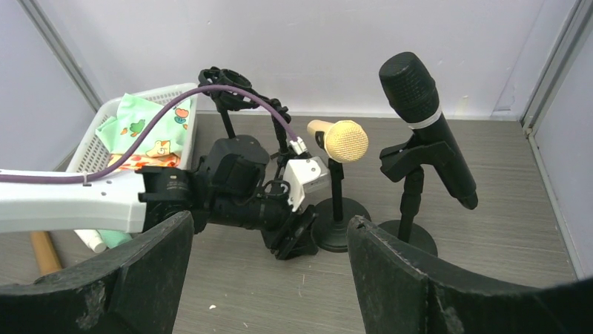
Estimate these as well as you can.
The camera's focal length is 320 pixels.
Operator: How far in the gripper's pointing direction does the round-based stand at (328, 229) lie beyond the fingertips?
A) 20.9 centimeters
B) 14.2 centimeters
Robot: A
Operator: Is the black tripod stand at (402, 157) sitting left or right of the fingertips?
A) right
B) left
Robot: A
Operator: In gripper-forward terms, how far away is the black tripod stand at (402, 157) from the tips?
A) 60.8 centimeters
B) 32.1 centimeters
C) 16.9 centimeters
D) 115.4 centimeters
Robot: C
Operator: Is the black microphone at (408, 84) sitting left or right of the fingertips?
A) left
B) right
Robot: B
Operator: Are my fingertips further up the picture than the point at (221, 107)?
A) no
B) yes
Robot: A
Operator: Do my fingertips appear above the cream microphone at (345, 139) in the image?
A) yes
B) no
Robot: B
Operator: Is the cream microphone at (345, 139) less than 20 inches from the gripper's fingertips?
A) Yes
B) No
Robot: A
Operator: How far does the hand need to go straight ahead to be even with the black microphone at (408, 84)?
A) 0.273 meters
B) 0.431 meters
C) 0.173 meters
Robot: C
